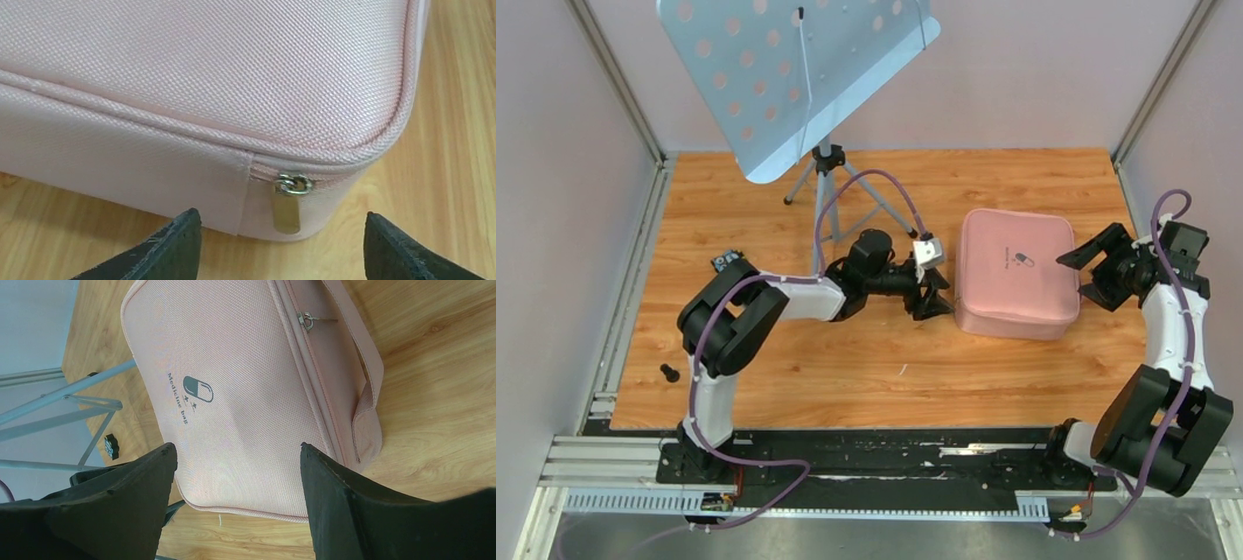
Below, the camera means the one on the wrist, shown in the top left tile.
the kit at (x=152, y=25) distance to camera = 16.0 centimeters.
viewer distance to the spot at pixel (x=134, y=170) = 17.3 centimeters.
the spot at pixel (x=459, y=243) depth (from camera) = 23.3 centimeters.
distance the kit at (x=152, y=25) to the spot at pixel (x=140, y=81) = 2.4 centimeters.
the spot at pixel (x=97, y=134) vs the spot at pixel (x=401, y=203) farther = The spot at pixel (x=401, y=203).
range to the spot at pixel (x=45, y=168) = 19.5 centimeters.
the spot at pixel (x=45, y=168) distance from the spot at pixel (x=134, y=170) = 4.8 centimeters.
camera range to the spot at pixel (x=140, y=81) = 15.0 centimeters.
